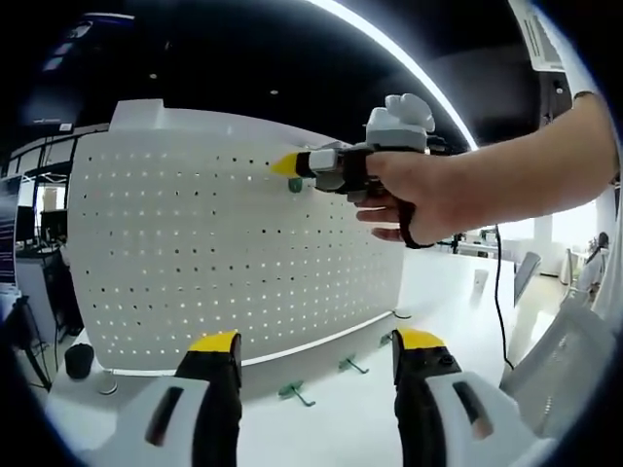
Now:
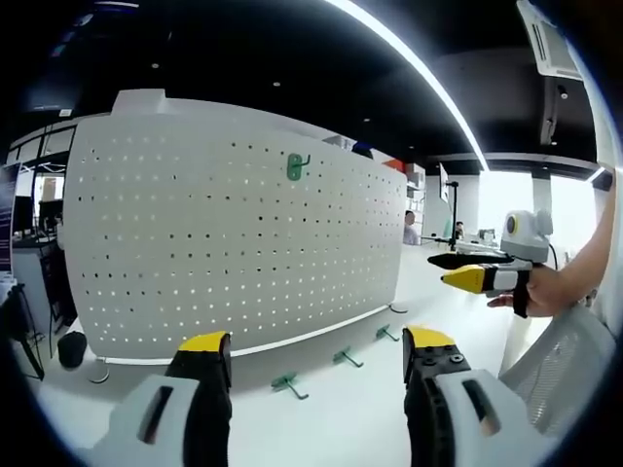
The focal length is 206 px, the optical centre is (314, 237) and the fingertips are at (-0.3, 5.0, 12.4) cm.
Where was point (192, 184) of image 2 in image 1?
[195, 199]
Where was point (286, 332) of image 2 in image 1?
[292, 341]
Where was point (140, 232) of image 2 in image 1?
[146, 247]
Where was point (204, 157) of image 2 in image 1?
[207, 172]
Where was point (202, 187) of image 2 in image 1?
[206, 202]
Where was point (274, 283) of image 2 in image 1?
[279, 294]
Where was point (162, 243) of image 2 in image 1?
[167, 258]
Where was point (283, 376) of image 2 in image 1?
[290, 384]
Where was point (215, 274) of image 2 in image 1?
[221, 287]
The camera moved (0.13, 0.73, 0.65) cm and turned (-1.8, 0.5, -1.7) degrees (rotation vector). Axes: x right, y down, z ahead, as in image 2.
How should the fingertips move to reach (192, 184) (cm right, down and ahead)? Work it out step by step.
Same point in image 1: (195, 199)
Lens distortion: too large to triangulate
Depth by eye ≈ 22.9 cm
Right of the camera ≈ -16.0 cm
Down from the camera ≈ -7.0 cm
Offset = (right, down, depth) - fingertips = (-16.0, -7.0, 22.9) - (-0.3, 5.0, 12.4) = (-15.7, -12.0, 10.5) cm
Would the fingertips close on that exact spot? no
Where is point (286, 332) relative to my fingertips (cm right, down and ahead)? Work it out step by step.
Same point in image 1: (292, 341)
Lens distortion: small
With the camera's turn undone = (292, 341) rotated by (1.8, -0.5, 1.7) degrees = (288, 332)
Parallax in x = 288 - 286 = 2 px, too small to triangulate
Depth by eye ≈ 34.8 cm
Right of the camera ≈ -5.1 cm
Down from the camera ≈ 17.4 cm
Offset = (right, down, depth) - fingertips = (-5.1, 17.4, 34.8) - (-0.3, 5.0, 12.4) = (-4.8, 12.4, 22.4) cm
Would the fingertips close on that exact spot? no
